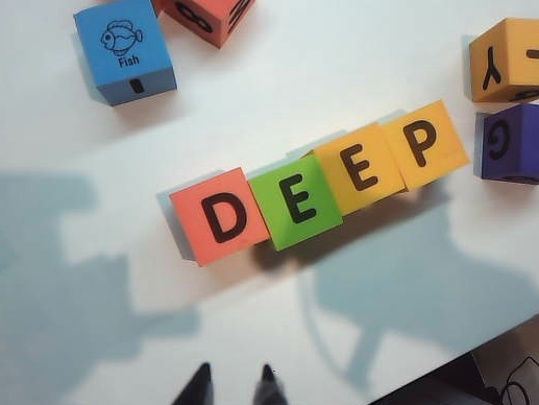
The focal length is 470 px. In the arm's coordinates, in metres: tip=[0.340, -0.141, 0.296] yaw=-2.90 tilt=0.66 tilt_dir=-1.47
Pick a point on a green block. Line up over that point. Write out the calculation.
Green block: pixel (292, 194)
Spot straight below the gripper: (229, 296)
Gap right in the picture: about 0.038 m
Gap up in the picture: about 0.070 m
Picture right, in the arm's axes = (cos(yaw), sin(yaw)) = (cos(-2.90), sin(-2.90)) = (-0.971, -0.239)
Picture up, in the arm's axes = (-sin(yaw), cos(yaw)) = (0.239, -0.971)
Move = gap right * picture right + gap up * picture up = 0.038 * (-0.971, -0.239) + 0.070 * (0.239, -0.971) = (-0.020, -0.077) m
New position = tip + move = (0.340, -0.141) + (-0.020, -0.077) = (0.320, -0.218) m
Distance to move = sqrt((-0.020)^2 + (-0.077)^2) = 0.080 m
Lined up to begin with (within 0.02 m)? 0.080 >= 0.02, so no
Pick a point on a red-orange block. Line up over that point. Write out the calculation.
Red-orange block: pixel (218, 213)
Spot straight below the gripper: (229, 296)
Gap right in the picture: about -0.010 m
Gap up in the picture: about 0.056 m
Picture right, in the arm's axes = (cos(yaw), sin(yaw)) = (cos(-2.90), sin(-2.90)) = (-0.971, -0.239)
Picture up, in the arm's axes = (-sin(yaw), cos(yaw)) = (0.239, -0.971)
Move = gap right * picture right + gap up * picture up = -0.010 * (-0.971, -0.239) + 0.056 * (0.239, -0.971) = (0.023, -0.052) m
New position = tip + move = (0.340, -0.141) + (0.023, -0.052) = (0.363, -0.193) m
Distance to move = sqrt(0.023^2 + (-0.052)^2) = 0.057 m
Lined up to begin with (within 0.02 m)? 0.057 >= 0.02, so no
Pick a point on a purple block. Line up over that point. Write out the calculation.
Purple block: pixel (534, 142)
Spot straight below the gripper: (229, 296)
Gap right in the picture: about 0.213 m
Gap up in the picture: about 0.115 m
Picture right, in the arm's axes = (cos(yaw), sin(yaw)) = (cos(-2.90), sin(-2.90)) = (-0.971, -0.239)
Picture up, in the arm's axes = (-sin(yaw), cos(yaw)) = (0.239, -0.971)
Move = gap right * picture right + gap up * picture up = 0.213 * (-0.971, -0.239) + 0.115 * (0.239, -0.971) = (-0.179, -0.163) m
New position = tip + move = (0.340, -0.141) + (-0.179, -0.163) = (0.161, -0.304) m
Distance to move = sqrt((-0.179)^2 + (-0.163)^2) = 0.242 m
Lined up to begin with (within 0.02 m)? 0.242 >= 0.02, so no
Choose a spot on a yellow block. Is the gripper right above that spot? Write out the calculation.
Yellow block: pixel (422, 139)
Spot straight below the gripper: (229, 296)
Gap right in the picture: about 0.129 m
Gap up in the picture: about 0.112 m
Picture right, in the arm's axes = (cos(yaw), sin(yaw)) = (cos(-2.90), sin(-2.90)) = (-0.971, -0.239)
Picture up, in the arm's axes = (-sin(yaw), cos(yaw)) = (0.239, -0.971)
Move = gap right * picture right + gap up * picture up = 0.129 * (-0.971, -0.239) + 0.112 * (0.239, -0.971) = (-0.098, -0.140) m
New position = tip + move = (0.340, -0.141) + (-0.098, -0.140) = (0.242, -0.281) m
Distance to move = sqrt((-0.098)^2 + (-0.140)^2) = 0.171 m
Lined up (within 0.02 m)? 0.171 >= 0.02, so no
